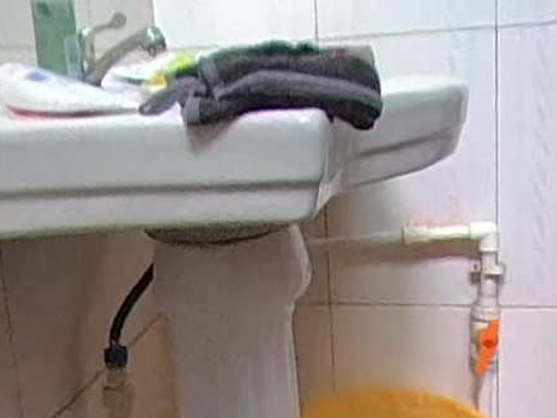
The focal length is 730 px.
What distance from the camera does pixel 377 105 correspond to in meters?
0.422

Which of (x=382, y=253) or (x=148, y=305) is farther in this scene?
(x=382, y=253)

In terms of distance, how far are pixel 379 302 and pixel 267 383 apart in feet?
1.270

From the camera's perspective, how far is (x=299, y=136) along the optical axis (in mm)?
428

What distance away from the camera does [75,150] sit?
469 mm

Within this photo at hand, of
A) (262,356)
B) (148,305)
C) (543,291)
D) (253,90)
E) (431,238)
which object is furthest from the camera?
(543,291)

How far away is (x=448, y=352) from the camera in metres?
1.180

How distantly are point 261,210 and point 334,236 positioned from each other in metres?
0.592

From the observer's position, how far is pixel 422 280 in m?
1.105

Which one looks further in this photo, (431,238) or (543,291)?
(543,291)

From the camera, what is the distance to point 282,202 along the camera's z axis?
414 millimetres

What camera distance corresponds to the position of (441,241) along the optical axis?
3.380 feet

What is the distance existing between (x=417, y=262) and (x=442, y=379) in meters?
0.267

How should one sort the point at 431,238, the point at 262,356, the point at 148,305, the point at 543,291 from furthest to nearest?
1. the point at 543,291
2. the point at 431,238
3. the point at 148,305
4. the point at 262,356

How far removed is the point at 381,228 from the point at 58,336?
1.430 ft

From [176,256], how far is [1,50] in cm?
24.9

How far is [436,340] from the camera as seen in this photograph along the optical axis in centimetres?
115.2

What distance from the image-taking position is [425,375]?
1212mm

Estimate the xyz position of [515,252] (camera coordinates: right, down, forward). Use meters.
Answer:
(0.340, 0.063, 1.056)

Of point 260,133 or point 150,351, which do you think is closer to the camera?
point 260,133

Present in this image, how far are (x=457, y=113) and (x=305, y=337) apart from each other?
583 mm

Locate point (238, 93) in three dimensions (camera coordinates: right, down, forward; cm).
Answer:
(-2.2, -6.4, 40.7)

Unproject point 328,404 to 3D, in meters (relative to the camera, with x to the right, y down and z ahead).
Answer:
(0.072, 0.282, 1.058)
